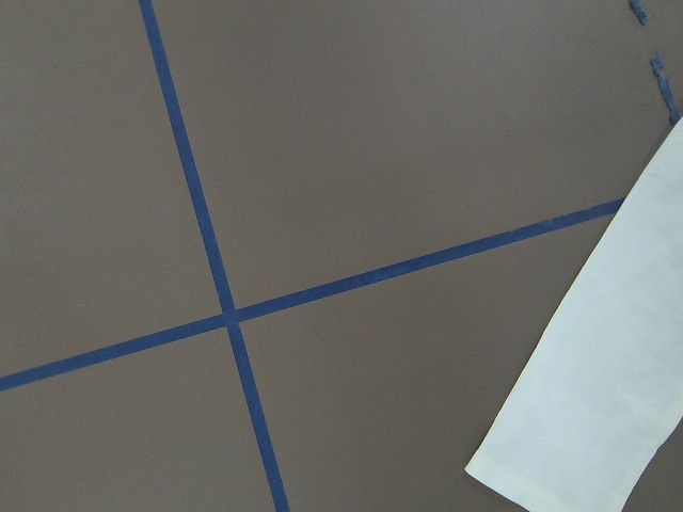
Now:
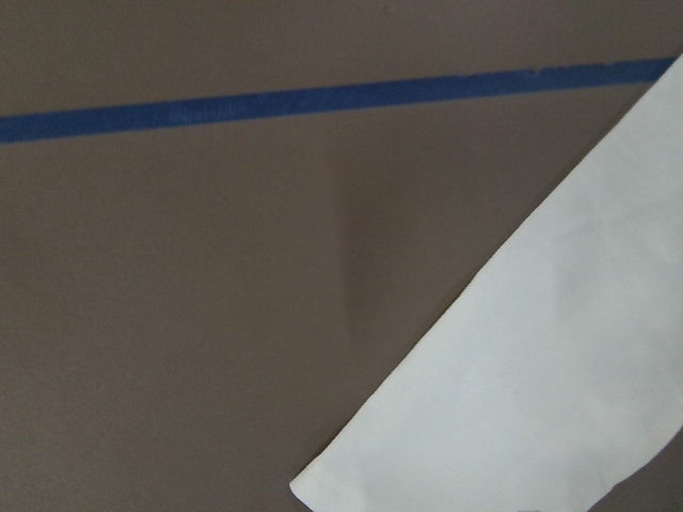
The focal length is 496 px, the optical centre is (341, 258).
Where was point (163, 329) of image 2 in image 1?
[384, 386]
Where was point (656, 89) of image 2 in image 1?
[617, 217]
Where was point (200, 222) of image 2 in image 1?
[395, 327]
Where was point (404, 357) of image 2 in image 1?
[514, 385]
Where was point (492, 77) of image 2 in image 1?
[528, 229]
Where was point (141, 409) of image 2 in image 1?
[378, 433]
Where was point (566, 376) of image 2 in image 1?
[609, 382]
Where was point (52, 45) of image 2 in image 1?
[317, 254]
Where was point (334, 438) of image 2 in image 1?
[484, 438]
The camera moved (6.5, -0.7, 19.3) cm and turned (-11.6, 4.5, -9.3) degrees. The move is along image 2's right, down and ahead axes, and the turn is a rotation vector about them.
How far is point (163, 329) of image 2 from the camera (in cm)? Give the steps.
Same point in image 1: (384, 386)
Lens distortion: small
Corrected for the turn = (384, 386) rotated by (11.6, -4.5, 9.3) degrees = (332, 285)
Disparity in x = 332 - 163 = 169 px
Pixels from centre = 332 - 341 = -9 px
Depth = (focal length × move right - pixels from centre × move ahead) / disparity = (496 × 6.5 - (-9) × 19.3) / 169 = (3224 - (-173.7)) / 169 = 3397.7 / 169 = 20.1 cm
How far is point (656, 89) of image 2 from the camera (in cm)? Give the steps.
Same point in image 1: (617, 217)
Lens distortion: small
Corrected for the turn = (617, 217) rotated by (11.6, -4.5, 9.3) degrees = (586, 159)
Disparity in x = 586 - 656 = -70 px
Pixels from centre = 586 - 341 = 245 px
Depth = (focal length × move right - pixels from centre × move ahead) / disparity = (496 × 6.5 - 245 × 19.3) / (-70) = (3224 - 4728.5) / (-70) = -1504.5 / (-70) = 21.5 cm
